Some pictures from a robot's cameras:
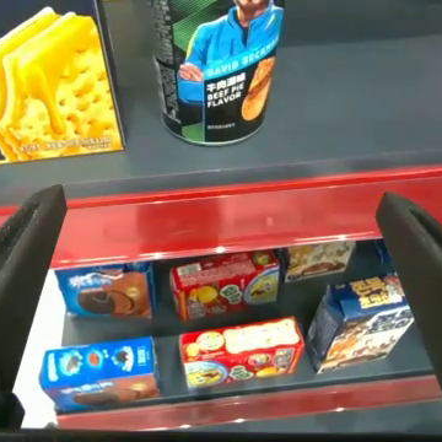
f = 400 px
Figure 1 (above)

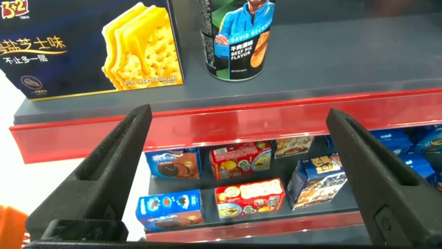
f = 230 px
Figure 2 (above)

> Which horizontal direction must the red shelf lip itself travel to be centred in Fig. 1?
left
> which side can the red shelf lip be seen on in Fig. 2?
right
